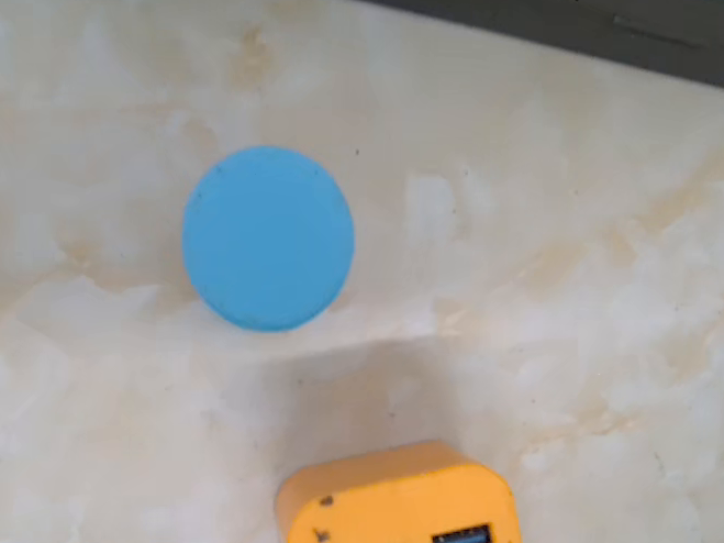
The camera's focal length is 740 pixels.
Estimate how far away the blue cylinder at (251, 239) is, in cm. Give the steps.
True span ≈ 2.9 cm
Edges: (181, 239), (354, 239)
Apparent span = 354 - 181 = 173 px
Distance from the camera = focal length · true span / apparent span = 740 · 2.9 / 173 = 12.4 cm
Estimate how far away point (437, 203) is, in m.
0.186
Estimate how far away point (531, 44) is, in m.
0.188
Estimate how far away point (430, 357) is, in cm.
18.5
